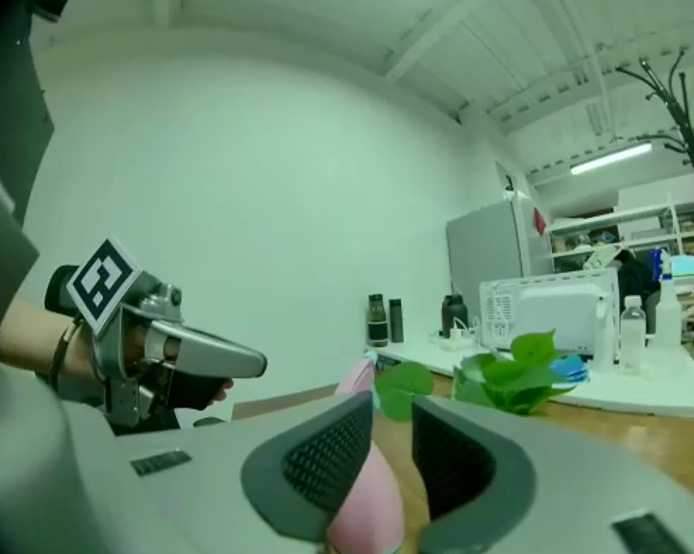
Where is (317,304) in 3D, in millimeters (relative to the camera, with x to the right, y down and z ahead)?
(-132, 120, 945)

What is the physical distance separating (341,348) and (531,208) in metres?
1.320

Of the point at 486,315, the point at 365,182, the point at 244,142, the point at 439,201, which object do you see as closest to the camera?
the point at 486,315

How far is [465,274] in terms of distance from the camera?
1.223 meters

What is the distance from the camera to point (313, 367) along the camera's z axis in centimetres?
89.8

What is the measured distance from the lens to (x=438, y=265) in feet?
4.254

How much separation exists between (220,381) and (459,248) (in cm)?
140.9

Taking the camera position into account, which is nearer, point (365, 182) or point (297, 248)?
point (297, 248)

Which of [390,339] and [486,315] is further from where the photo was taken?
[390,339]

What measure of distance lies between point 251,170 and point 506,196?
1.428 meters

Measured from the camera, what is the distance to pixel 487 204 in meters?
1.517

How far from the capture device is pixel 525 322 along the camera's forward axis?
51.0cm

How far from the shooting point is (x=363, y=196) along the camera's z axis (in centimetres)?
111.5

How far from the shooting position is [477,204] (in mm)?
1594

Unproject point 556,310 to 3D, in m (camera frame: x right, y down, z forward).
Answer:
(0.585, 0.088, 0.419)

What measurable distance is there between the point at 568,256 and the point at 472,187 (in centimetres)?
238.5

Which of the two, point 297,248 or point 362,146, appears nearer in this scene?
point 297,248

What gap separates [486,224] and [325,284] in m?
0.976

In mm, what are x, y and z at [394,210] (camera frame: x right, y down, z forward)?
(270, -394, 1193)

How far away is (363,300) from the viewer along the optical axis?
3.412ft

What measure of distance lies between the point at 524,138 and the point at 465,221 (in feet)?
7.077

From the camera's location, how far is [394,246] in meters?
1.161

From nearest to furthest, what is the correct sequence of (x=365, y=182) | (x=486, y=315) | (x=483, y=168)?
(x=486, y=315) < (x=365, y=182) < (x=483, y=168)
